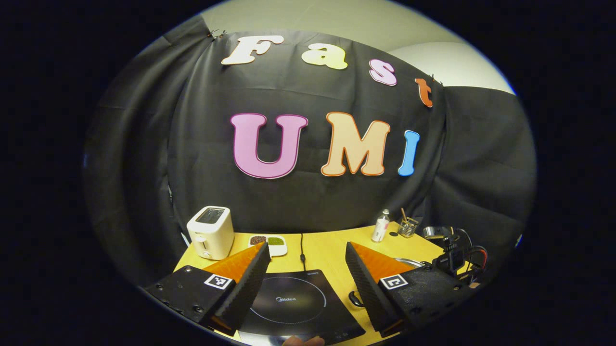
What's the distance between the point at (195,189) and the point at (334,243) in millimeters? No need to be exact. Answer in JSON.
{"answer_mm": 679}
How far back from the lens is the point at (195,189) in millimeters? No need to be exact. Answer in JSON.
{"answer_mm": 543}
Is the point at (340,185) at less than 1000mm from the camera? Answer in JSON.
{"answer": true}
